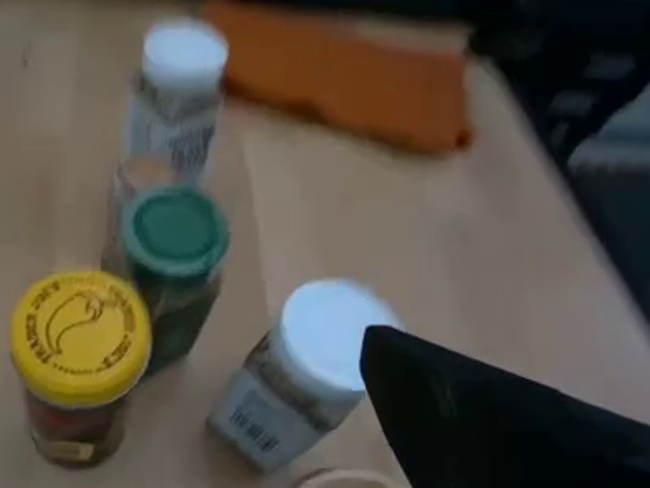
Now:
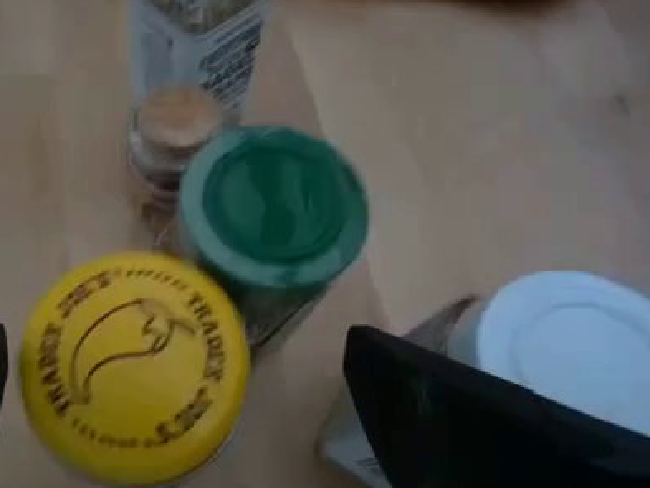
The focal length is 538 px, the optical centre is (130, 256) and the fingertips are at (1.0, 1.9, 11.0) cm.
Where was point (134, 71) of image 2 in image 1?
[125, 143]
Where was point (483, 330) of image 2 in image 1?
[284, 307]
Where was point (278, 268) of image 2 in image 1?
[171, 265]
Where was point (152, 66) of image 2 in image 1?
[137, 141]
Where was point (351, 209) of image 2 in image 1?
[220, 237]
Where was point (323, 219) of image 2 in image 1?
[201, 240]
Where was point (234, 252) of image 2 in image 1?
[147, 254]
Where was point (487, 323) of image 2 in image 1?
[287, 306]
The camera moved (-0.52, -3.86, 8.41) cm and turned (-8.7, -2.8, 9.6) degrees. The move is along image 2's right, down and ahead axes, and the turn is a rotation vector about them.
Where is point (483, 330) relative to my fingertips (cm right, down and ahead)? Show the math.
In image 1: (284, 307)
Lens distortion: small
With the camera's turn undone = (284, 307) rotated by (8.7, 2.8, -9.6) degrees = (313, 197)
Parallax in x = 313 - 483 = -170 px
Pixels from centre = 313 - 130 = 183 px
Depth = (focal length * move right - pixels from centre * move ahead) / parallax = (538 * (-0.52) - 183 * 8.41) / (-170) = (-279.76 - 1539.03) / (-170) = -1818.79 / (-170) = 10.7 cm
Right of the camera = (x - centre x) * depth / focal length = (483 - 130) * 10.7 / 538 = 7.0 cm
Down from the camera = (y - centre y) * depth / focal length = (330 - 256) * 10.7 / 538 = 1.5 cm
Offset = (right, down, depth) - fingertips = (7.0, 1.5, 10.7) - (1.0, 1.9, 11.0) = (6.0, -0.4, -0.3) cm
Between the fingers? no
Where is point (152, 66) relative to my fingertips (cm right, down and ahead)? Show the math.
In image 1: (137, 141)
Lens distortion: small
With the camera's turn undone = (137, 141) rotated by (8.7, 2.8, -9.6) degrees = (137, 50)
Parallax in y = 50 - 66 = -16 px
Pixels from centre = 50 - 256 = -206 px
Depth = (focal length * move down - pixels from centre * move ahead) / parallax = (538 * (-3.86) - (-206) * 8.41) / (-16) = (-2076.68 - (-1732.46)) / (-16) = -344.22 / (-16) = 21.5 cm
Right of the camera = (x - centre x) * depth / focal length = (152 - 130) * 21.5 / 538 = 0.9 cm
Down from the camera = (y - centre y) * depth / focal length = (66 - 256) * 21.5 / 538 = -7.6 cm
Offset = (right, down, depth) - fingertips = (0.9, -7.6, 21.5) - (1.0, 1.9, 11.0) = (-0.1, -9.5, 10.5) cm
Between the fingers? no
